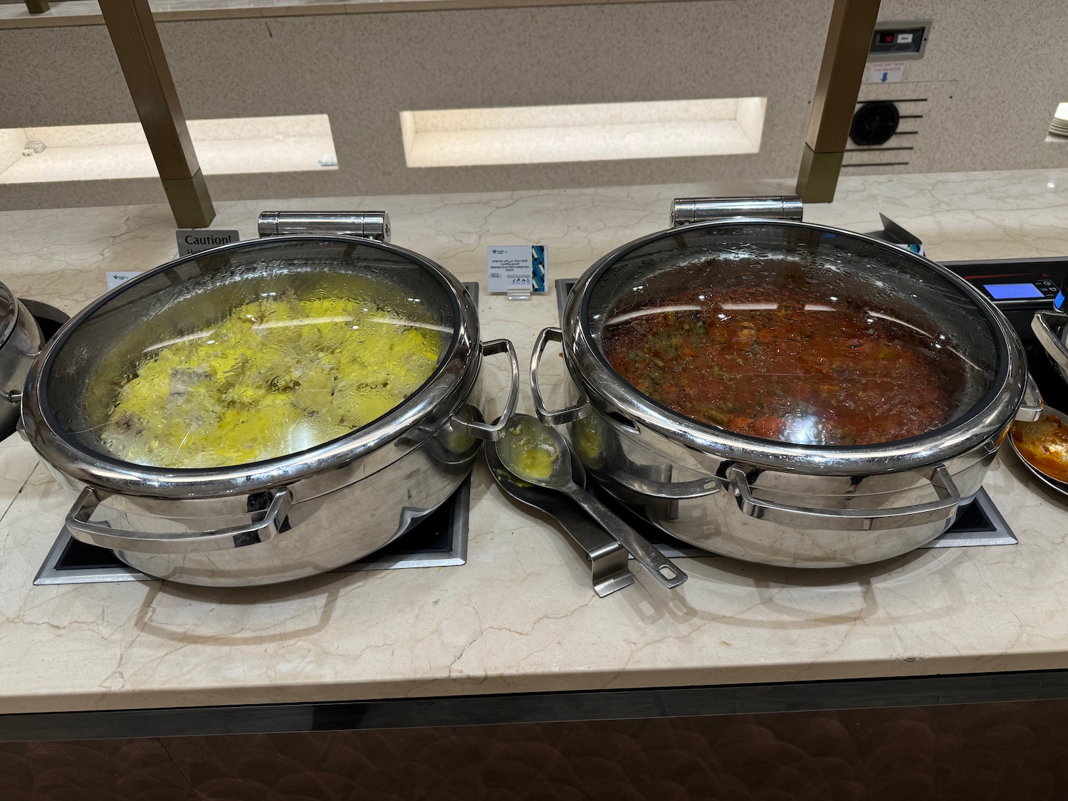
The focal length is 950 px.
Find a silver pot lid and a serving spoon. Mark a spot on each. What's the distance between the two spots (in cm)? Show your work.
Silver pot lid: at (253, 364), depth: about 89.5 cm
Serving spoon: at (555, 472), depth: about 93.4 cm
Offset across the image: about 30.5 cm
Depth offset = 93.4 - 89.5 = 3.9 cm
Straight-line distance = sqrt(offset across the image^2 + depth offset^2) = sqrt(30.5^2 + 3.9^2) = 30.7 cm
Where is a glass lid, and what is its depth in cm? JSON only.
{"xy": [792, 333], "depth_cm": 90.5}
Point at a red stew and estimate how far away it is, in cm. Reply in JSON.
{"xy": [786, 364], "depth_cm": 86.9}
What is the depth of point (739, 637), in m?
0.808
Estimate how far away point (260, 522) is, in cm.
77.1
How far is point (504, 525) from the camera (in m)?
0.914
